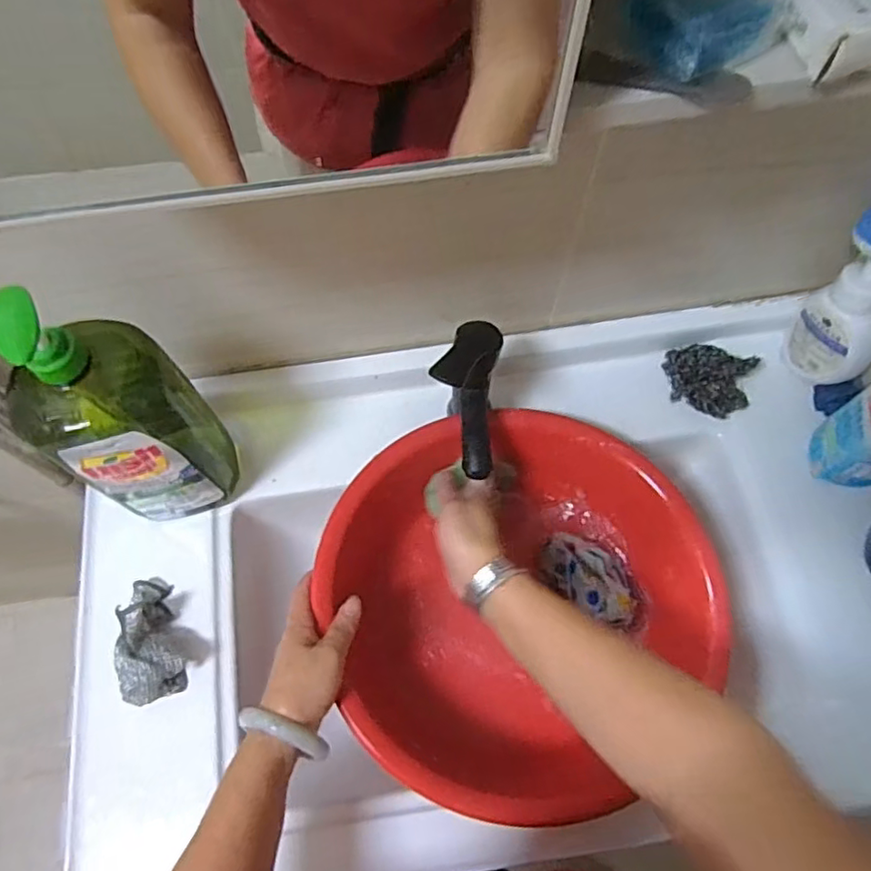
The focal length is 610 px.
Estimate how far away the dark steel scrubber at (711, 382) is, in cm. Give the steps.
Edges: (661, 367), (744, 390)
True size ≈ 9.0 cm
Size in pixels = √((744 − 661)² + (390 − 367)²) = 86 px
Depth = focal length × true size / size in pixels = 610 × 9.0 / 86 = 63.8 cm
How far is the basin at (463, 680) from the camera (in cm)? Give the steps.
Edges: (311, 607), (730, 607)
True size ≈ 41.1 cm
Size in pixels = 730 − 311 = 419 px
Depth = focal length × true size / size in pixels = 610 × 41.1 / 419 = 59.8 cm
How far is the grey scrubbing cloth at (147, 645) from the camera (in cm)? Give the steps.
Edges: (136, 581), (160, 700)
True size ≈ 11.1 cm
Size in pixels = √((160 − 136)² + (700 − 581)²) = 121 px
Depth = focal length × true size / size in pixels = 610 × 11.1 / 121 = 56.0 cm
